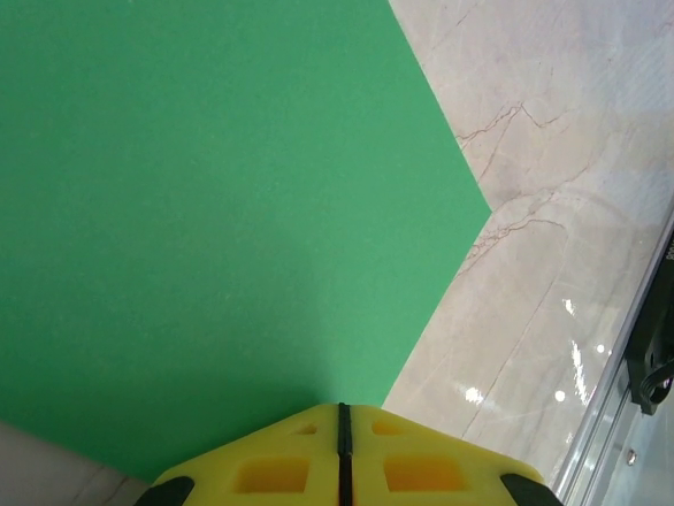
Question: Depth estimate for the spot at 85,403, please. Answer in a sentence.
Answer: The depth is 6.2cm.

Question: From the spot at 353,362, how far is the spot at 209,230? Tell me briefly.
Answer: About 4.5cm, straight-line.

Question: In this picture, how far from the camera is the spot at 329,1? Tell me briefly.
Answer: 8.2cm or so.

